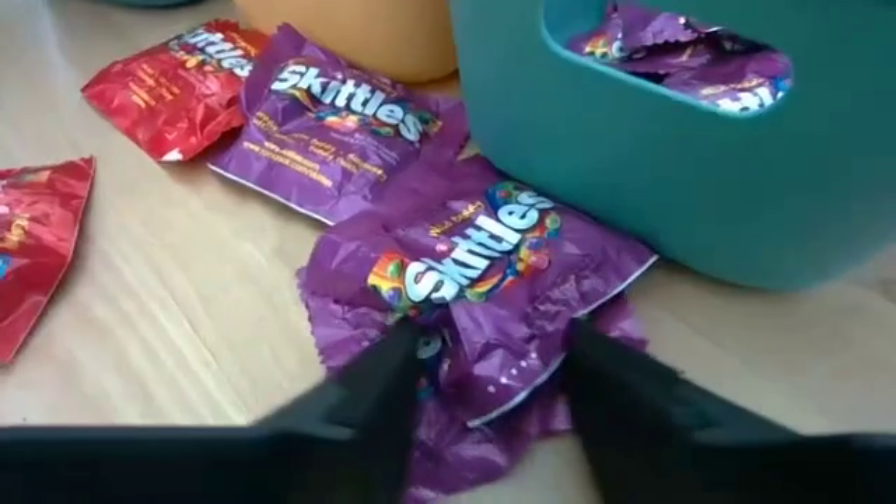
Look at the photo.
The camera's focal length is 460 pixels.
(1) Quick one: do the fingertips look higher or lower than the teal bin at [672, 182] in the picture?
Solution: lower
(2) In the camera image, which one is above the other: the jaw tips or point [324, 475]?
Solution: the jaw tips
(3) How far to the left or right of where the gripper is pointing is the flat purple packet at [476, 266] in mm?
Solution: left 4
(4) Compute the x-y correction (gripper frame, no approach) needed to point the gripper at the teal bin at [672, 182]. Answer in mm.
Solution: right 42, up 34
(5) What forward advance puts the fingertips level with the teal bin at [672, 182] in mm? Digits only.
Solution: 12
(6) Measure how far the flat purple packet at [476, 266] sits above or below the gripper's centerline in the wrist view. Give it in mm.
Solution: up 14
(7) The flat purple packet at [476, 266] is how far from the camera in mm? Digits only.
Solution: 112
